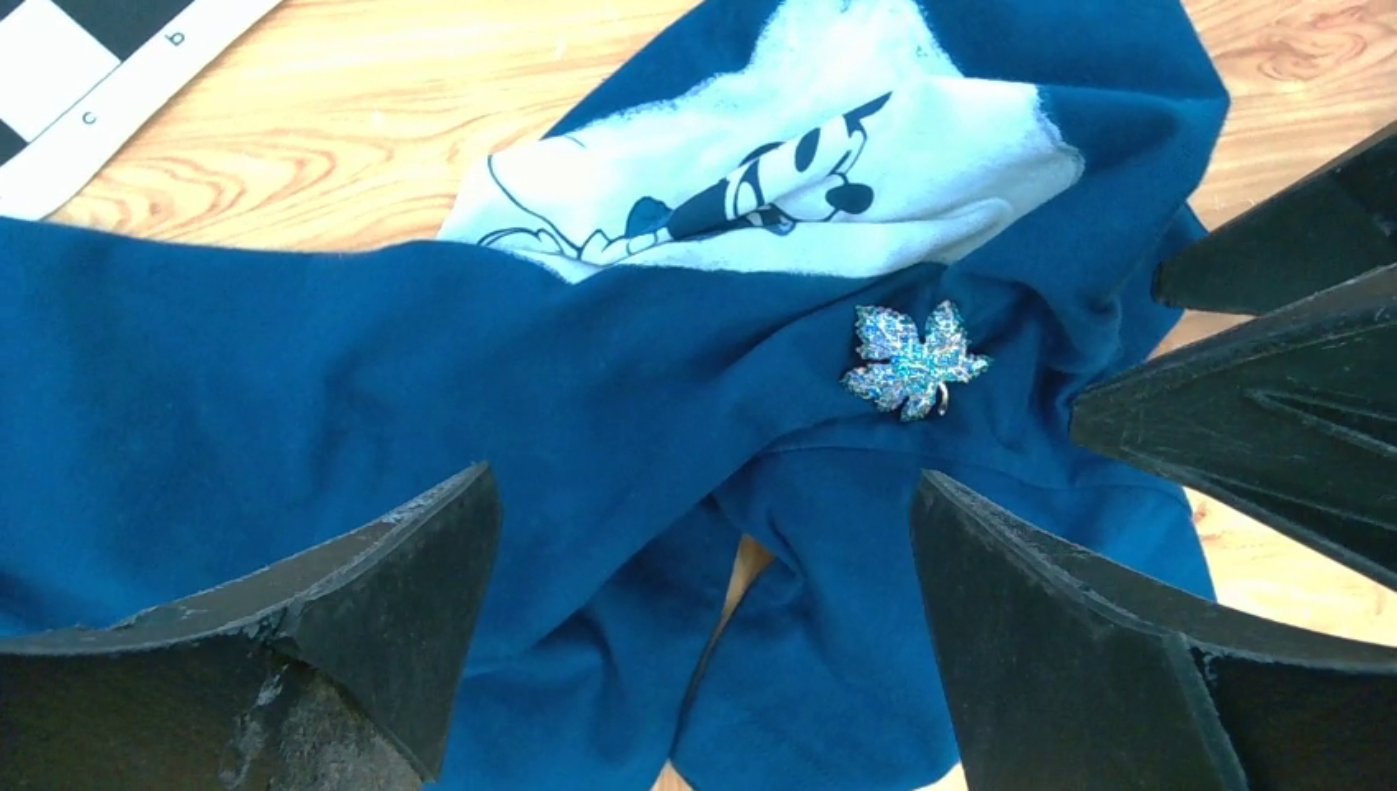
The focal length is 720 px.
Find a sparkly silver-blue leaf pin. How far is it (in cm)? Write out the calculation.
Location: (915, 366)
Edges: (866, 365), (991, 357)
Apparent size = √((991 - 866)² + (365 - 357)²) = 125 px
Actual size ≈ 3.6 cm
Distance from the camera = focal length × actual size / apparent size = 720 × 3.6 / 125 = 20.7 cm
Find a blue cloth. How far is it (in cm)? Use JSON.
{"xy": [836, 155], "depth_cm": 19.4}
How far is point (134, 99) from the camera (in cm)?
22.7
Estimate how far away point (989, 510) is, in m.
0.119
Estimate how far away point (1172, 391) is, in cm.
13.6
